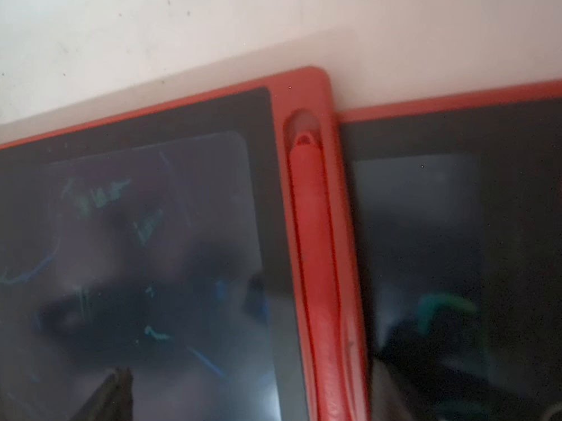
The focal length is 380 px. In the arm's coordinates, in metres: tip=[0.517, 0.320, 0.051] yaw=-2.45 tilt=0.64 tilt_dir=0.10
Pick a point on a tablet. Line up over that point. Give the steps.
Tablet: pixel (507, 189)
Spot straight below the gripper: (280, 356)
Gap right in the picture ~ 0.051 m
Gap up in the picture ~ 0.050 m
Picture right, in the arm's axes = (cos(yaw), sin(yaw)) = (cos(-2.45), sin(-2.45)) = (-0.770, -0.638)
Picture up, in the arm's axes = (-sin(yaw), cos(yaw)) = (0.638, -0.770)
Move = gap right * picture right + gap up * picture up = 0.051 * (-0.770, -0.638) + 0.050 * (0.638, -0.770) = (-0.007, -0.071) m
Goal = tip + move = (0.517, 0.320) + (-0.007, -0.071) = (0.510, 0.249) m
Distance to move = sqrt((-0.007)**2 + (-0.071)**2) = 0.071 m
Lined up before moving (within 0.02 m)? 0.071 >= 0.02, so no
